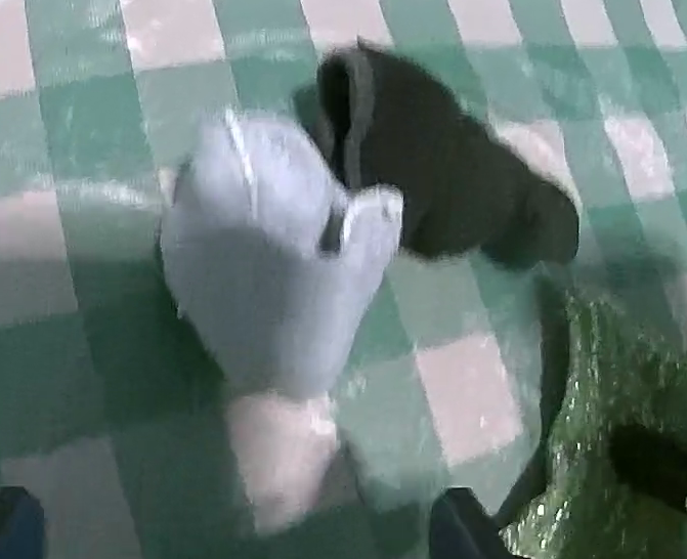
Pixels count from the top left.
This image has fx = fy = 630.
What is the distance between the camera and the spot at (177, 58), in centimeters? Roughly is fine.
18 cm

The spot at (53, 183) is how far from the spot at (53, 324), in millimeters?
40 mm

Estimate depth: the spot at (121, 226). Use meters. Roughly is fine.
0.16 m

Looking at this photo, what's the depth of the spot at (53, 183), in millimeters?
159 mm

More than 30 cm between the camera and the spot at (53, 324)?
no

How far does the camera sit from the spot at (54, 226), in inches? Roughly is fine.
6 in

